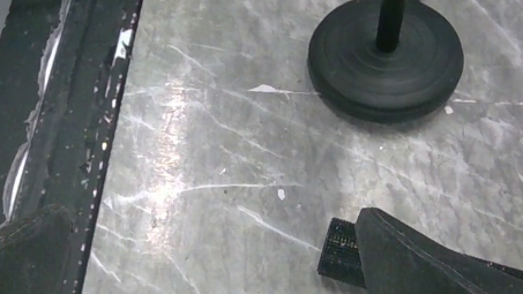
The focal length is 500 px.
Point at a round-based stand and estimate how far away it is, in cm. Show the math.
Position in the image: (387, 88)
Edges: (310, 48), (462, 72)
Size in pixels = √((462 - 310)² + (72 - 48)²) = 154 px
Real size ≈ 11.3 cm
Distance from the camera = focal length × real size / size in pixels = 500 × 11.3 / 154 = 36.7 cm
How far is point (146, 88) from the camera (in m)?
0.409
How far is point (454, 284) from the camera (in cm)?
8.8
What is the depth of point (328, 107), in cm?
38.7
